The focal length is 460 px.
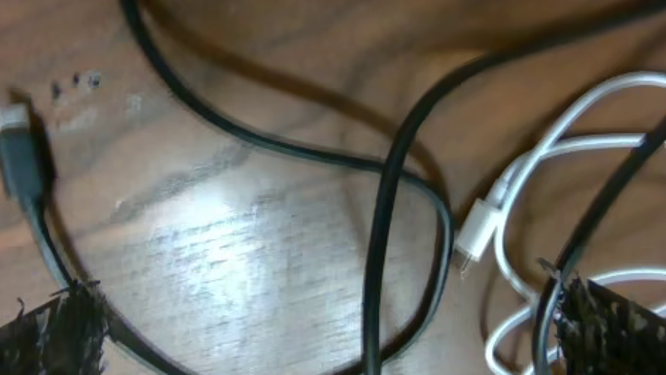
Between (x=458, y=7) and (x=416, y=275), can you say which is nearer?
(x=458, y=7)

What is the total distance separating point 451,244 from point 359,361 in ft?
0.194

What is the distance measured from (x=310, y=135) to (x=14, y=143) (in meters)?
0.090

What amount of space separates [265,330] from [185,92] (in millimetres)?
91

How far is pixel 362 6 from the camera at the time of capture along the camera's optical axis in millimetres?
125

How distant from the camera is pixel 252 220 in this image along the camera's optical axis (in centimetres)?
15.2

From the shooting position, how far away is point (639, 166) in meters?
0.149

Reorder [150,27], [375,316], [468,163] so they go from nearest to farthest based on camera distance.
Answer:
1. [150,27]
2. [468,163]
3. [375,316]

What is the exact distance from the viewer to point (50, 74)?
129mm

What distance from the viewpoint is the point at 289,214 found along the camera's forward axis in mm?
151

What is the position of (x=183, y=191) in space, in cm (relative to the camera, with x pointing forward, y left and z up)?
(14.6, 4.8, -0.1)

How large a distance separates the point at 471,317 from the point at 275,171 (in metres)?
0.091

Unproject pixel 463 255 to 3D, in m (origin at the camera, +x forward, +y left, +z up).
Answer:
(0.160, -0.045, -0.023)

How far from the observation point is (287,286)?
0.535ft

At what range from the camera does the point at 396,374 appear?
18.2 cm

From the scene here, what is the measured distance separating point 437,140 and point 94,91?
0.343ft

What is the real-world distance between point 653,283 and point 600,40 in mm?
93

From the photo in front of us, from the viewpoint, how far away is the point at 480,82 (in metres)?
0.136

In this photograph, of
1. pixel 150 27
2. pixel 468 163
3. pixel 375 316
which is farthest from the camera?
pixel 375 316

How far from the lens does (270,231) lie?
154 mm

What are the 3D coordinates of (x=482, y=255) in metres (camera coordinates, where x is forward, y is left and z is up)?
(0.160, -0.051, -0.023)

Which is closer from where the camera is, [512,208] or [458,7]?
[458,7]
